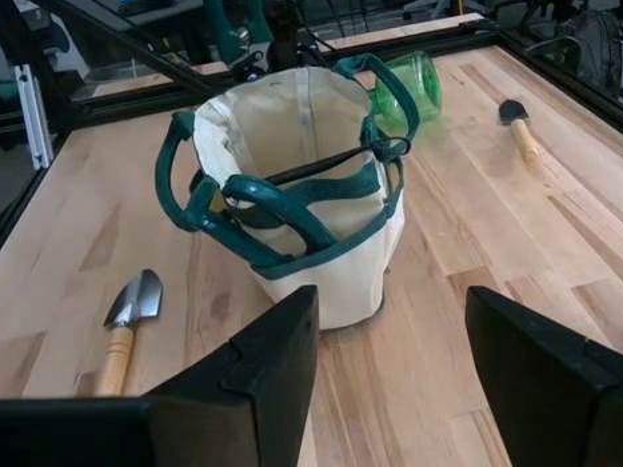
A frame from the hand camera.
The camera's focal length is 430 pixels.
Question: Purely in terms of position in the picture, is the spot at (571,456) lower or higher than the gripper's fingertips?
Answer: lower

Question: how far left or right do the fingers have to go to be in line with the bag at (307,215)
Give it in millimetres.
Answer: left 40 mm

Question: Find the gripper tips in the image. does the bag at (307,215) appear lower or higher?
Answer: higher

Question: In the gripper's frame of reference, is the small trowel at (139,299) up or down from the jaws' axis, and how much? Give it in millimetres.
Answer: down 144 mm

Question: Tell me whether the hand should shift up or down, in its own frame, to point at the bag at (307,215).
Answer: down

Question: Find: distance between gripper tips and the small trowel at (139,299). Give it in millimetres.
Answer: around 357 mm

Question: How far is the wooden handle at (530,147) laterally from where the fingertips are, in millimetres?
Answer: right 186 mm

